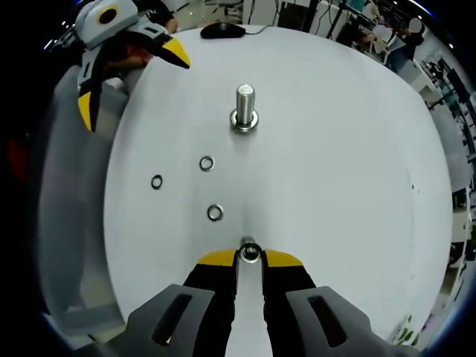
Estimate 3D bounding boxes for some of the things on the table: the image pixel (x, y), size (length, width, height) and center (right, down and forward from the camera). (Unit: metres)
silver metal bolt: [244, 118]; [0.032, 0.026, 0.066]; [0.007, -0.073, 0.167] m

